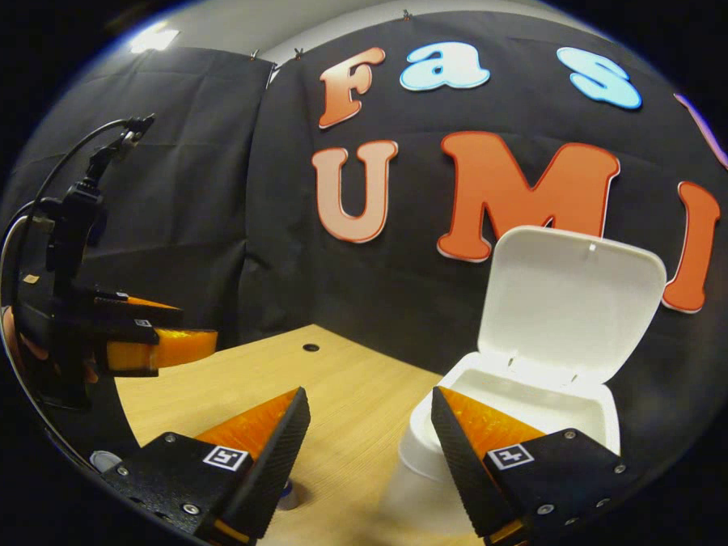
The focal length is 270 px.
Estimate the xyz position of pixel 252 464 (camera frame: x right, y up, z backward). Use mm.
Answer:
(-43, -82, -65)

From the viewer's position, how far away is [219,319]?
78.9cm

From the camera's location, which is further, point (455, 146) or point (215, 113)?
point (215, 113)

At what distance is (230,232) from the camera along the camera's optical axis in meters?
0.764

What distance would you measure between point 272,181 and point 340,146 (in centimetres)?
24.5

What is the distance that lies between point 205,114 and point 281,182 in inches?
17.50

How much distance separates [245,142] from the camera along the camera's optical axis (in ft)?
2.388

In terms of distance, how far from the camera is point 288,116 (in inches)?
27.37

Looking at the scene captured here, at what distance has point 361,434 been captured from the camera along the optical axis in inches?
14.17

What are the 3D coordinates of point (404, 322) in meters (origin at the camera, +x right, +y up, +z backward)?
(0.095, -0.132, -0.598)

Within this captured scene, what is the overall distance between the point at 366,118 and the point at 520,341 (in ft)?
2.093

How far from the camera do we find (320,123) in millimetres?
662

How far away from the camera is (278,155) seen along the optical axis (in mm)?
708

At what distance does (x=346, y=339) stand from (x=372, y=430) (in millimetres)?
377

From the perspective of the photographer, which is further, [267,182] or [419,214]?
[267,182]

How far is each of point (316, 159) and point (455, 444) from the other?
76.8 centimetres

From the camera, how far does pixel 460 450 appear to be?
8.2 centimetres

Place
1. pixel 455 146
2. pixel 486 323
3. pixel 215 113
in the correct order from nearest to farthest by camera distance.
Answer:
pixel 486 323, pixel 455 146, pixel 215 113

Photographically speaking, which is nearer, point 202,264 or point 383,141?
point 383,141

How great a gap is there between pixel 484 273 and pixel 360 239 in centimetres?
30.7

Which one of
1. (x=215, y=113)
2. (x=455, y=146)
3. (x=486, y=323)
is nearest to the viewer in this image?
(x=486, y=323)

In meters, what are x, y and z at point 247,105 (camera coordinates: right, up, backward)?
(-0.422, 0.694, -0.682)

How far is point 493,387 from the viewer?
0.254 m
